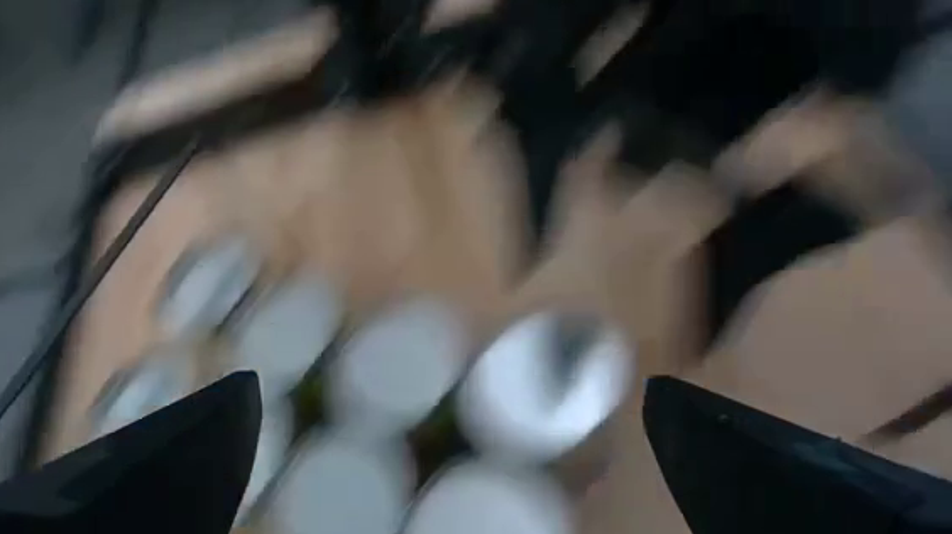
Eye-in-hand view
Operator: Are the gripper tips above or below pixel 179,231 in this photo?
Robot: The gripper tips appear below pixel 179,231 in the photo.
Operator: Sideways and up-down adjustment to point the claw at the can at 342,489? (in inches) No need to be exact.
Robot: The offset is 2 inches left and 4 inches down.
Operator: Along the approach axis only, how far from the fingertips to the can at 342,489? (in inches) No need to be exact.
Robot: Estimated 4 inches.
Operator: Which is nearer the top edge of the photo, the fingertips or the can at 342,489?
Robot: The fingertips are nearer the top of the photo than the can at 342,489.
